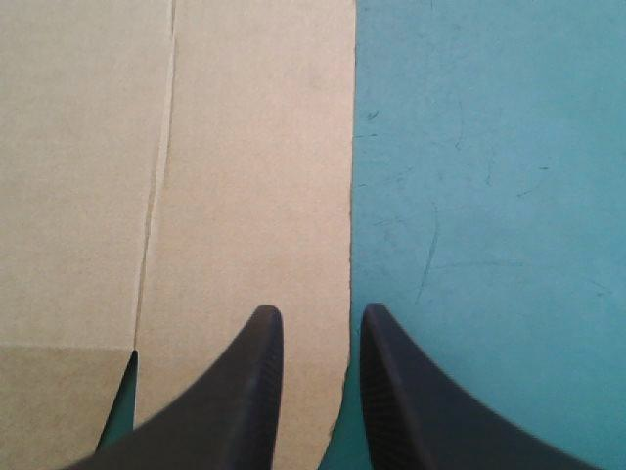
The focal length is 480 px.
Tell me the distance from the viewpoint to the surface at x=196, y=118. (Unit: centimetres) Leave out the unit.
24.9
camera to the surface at x=315, y=50 distance pls
(Unit: centimetres) Leave out the unit.
25.6
If I'm looking through this camera, how far away is the surface at x=323, y=102 (centimetres)? Leave out the unit.
24.9
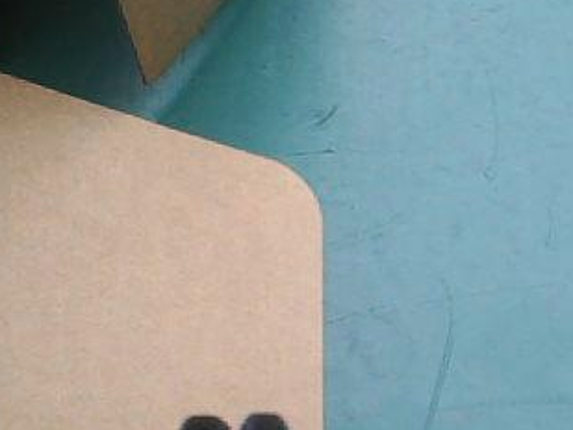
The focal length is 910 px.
Tell me the distance from the viewpoint to the surface at x=175, y=10. (Unit: centimetres) Leave out the unit.
22.2
camera to the surface at x=32, y=10 distance pls
(Unit: centimetres) Leave out the unit.
25.9
If I'm looking through this camera, how far away is the surface at x=295, y=152 (centimetres)? Leave out the unit.
24.5
